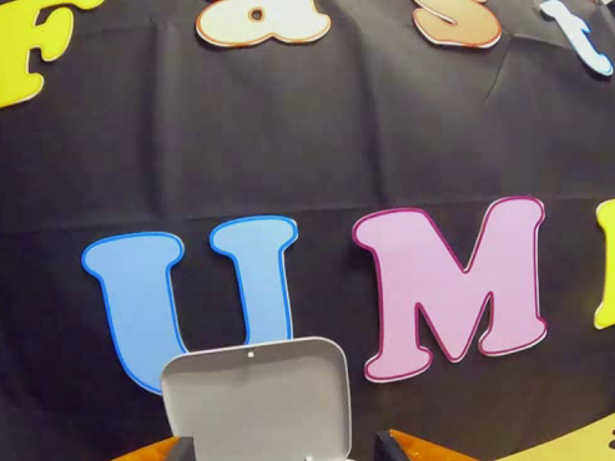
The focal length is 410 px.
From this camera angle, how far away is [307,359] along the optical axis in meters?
0.390

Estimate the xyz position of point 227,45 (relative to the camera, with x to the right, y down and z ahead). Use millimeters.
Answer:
(-132, -367, 615)

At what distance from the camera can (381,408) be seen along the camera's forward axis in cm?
62.1

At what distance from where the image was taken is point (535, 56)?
66.5cm

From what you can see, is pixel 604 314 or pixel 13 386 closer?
pixel 13 386

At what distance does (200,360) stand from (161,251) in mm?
263

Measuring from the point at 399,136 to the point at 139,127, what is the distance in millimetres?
422

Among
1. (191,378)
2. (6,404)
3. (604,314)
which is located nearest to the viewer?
(191,378)

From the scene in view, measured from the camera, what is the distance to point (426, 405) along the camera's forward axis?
0.633 meters

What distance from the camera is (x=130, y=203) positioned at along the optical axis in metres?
0.570

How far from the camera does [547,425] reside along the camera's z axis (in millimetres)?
672

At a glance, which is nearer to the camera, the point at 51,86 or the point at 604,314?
the point at 51,86

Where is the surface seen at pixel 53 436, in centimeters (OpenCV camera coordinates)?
(-47.1, 43.6, 54.0)

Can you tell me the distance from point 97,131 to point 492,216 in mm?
672

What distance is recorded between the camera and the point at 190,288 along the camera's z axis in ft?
1.903

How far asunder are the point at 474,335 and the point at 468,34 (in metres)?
0.646

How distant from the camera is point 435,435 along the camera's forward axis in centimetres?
64.3

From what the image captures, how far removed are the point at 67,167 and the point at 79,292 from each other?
0.754 ft

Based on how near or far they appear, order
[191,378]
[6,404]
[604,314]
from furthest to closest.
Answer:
[604,314]
[6,404]
[191,378]

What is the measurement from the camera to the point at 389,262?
61.1cm

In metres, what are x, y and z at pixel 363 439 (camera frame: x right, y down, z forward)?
(0.107, 0.422, 0.621)

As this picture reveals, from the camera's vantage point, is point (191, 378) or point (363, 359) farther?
point (363, 359)

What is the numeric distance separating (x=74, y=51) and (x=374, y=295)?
2.354 feet
